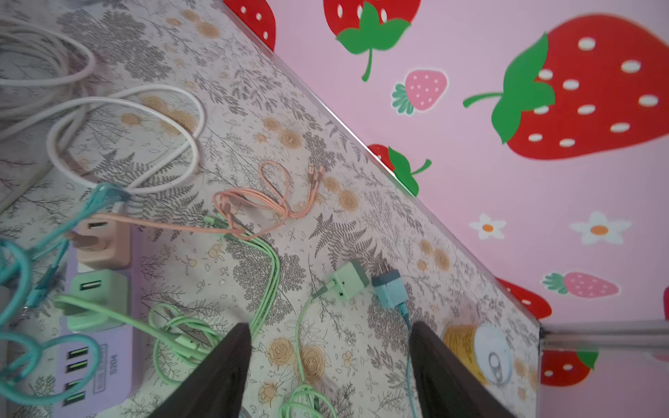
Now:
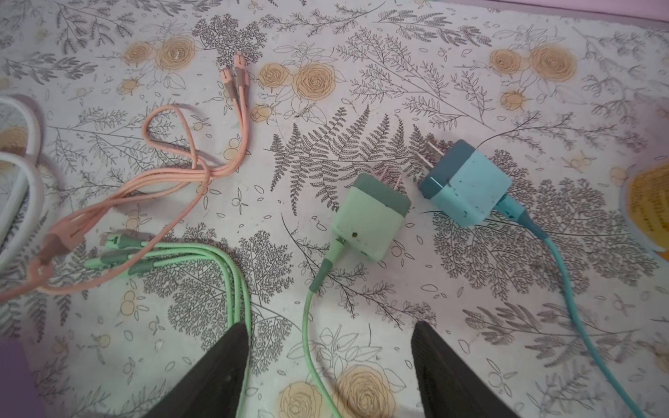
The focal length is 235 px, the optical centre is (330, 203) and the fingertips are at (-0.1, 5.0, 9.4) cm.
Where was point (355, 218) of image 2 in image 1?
[346, 276]
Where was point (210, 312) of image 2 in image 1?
[255, 280]
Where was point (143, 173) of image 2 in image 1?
[251, 189]
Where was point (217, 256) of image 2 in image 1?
[273, 255]
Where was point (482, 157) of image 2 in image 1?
[401, 282]
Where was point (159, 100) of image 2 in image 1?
[273, 157]
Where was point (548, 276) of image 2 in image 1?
[405, 349]
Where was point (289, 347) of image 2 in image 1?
[287, 319]
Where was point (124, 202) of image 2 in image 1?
[235, 197]
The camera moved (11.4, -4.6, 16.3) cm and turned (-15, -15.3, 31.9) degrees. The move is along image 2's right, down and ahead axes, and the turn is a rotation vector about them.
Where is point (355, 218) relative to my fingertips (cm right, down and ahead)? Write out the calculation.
In image 1: (346, 276)
Lens distortion: small
With the camera's turn undone = (346, 276) rotated by (15, 15.3, -31.9) degrees = (428, 180)
Shift in x = 428 - 355 = 73 px
Pixels from centre = 428 - 330 = 98 px
Depth = (focal length * move right - pixels from centre * move ahead) / shift = (235 * 11.4 - 98 * 16.3) / 73 = (2679 - 1597.4) / 73 = 1081.6 / 73 = 14.8 cm
Right of the camera = (x - centre x) * depth / focal length = (355 - 330) * 14.8 / 235 = 1.6 cm
Down from the camera = (y - centre y) * depth / focal length = (218 - 203) * 14.8 / 235 = 0.9 cm
From the fingertips = (right, down, depth) - fingertips = (1.6, 0.9, 14.8) - (-0.1, 5.0, 9.4) = (1.7, -4.1, 5.4) cm
Would the fingertips close on that exact spot? no
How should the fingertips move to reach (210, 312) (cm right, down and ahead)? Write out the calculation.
In image 1: (255, 280)
Lens distortion: small
With the camera's turn undone = (255, 280) rotated by (15, 15.3, -31.9) degrees = (351, 226)
Shift in x = 351 - 210 = 141 px
Pixels from centre = 351 - 330 = 21 px
Depth = (focal length * move right - pixels from centre * move ahead) / shift = (235 * 11.4 - 21 * 16.3) / 141 = (2679 - 342.3) / 141 = 2336.7 / 141 = 16.6 cm
Right of the camera ≈ -8.5 cm
Down from the camera ≈ 7.2 cm
From the fingertips = (right, down, depth) - fingertips = (-8.5, 7.2, 16.6) - (-0.1, 5.0, 9.4) = (-8.4, 2.2, 7.2) cm
Would the fingertips close on that exact spot? no
